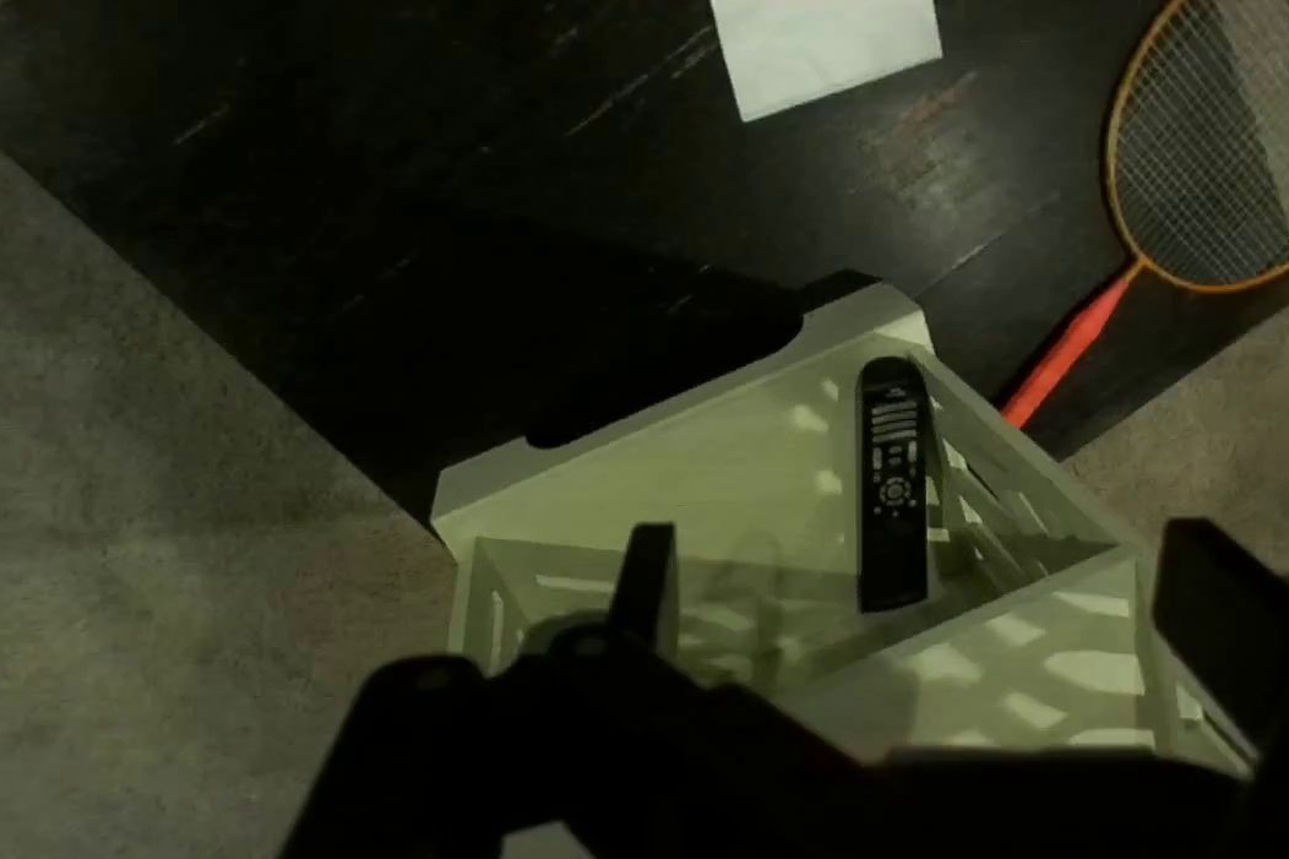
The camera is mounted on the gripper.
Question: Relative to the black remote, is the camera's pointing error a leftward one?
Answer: yes

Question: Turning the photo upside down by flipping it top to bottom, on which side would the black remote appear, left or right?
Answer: right

